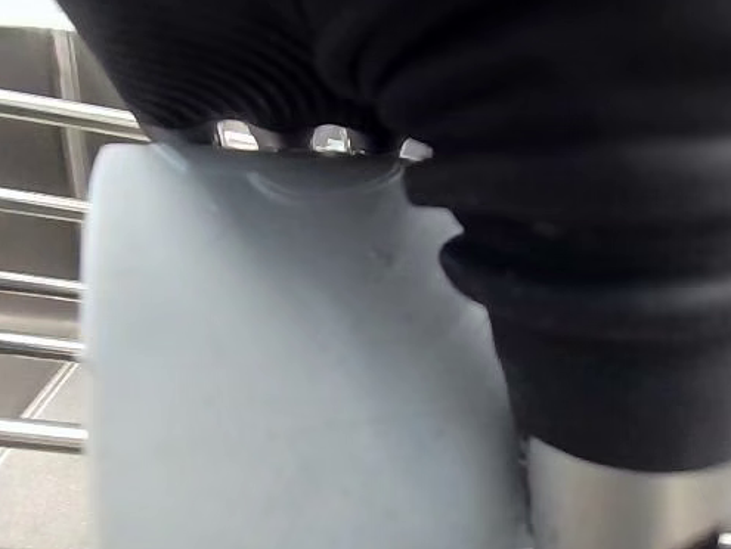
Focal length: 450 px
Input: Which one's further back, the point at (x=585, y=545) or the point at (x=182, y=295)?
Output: The farther one is the point at (x=182, y=295).
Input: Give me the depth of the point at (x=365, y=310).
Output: That's 10.6 cm.
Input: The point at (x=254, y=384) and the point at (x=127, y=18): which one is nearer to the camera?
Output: The point at (x=127, y=18) is closer to the camera.
